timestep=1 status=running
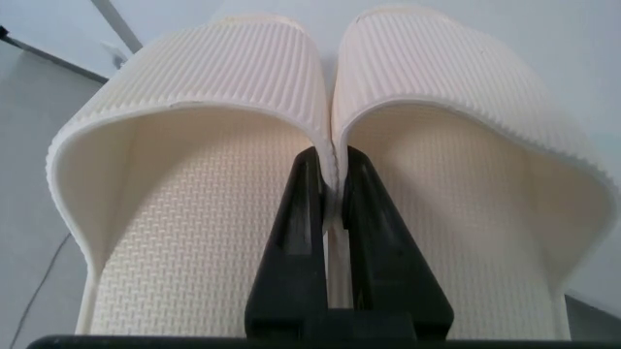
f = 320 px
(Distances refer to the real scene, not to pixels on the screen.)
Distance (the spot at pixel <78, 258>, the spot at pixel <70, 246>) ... 5.7 cm
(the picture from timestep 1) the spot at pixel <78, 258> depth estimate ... 93.0 cm
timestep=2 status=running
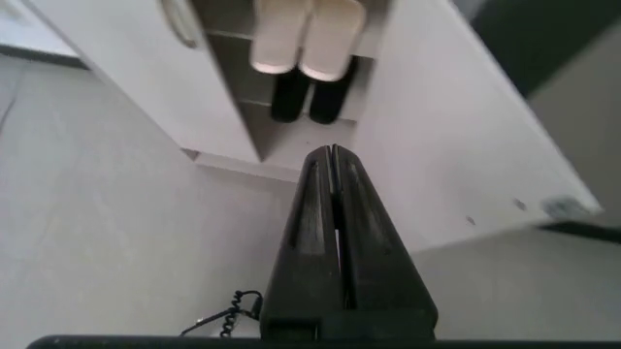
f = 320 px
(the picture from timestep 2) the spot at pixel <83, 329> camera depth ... 82.5 cm
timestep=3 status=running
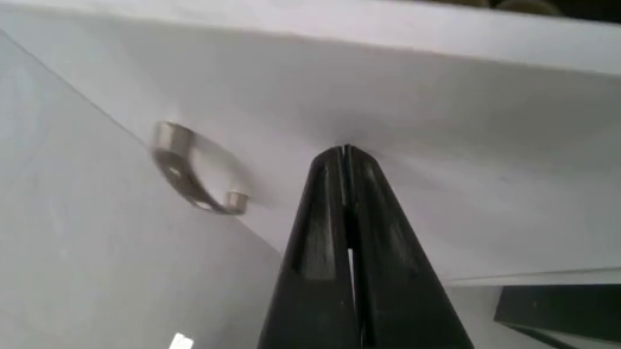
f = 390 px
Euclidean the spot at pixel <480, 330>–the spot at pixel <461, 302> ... 7.8 cm
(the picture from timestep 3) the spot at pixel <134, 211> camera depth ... 74.4 cm
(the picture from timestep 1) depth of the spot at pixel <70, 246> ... 95.6 cm
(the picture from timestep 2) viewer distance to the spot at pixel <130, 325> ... 82.9 cm
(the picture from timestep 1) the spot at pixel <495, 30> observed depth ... 25.8 cm
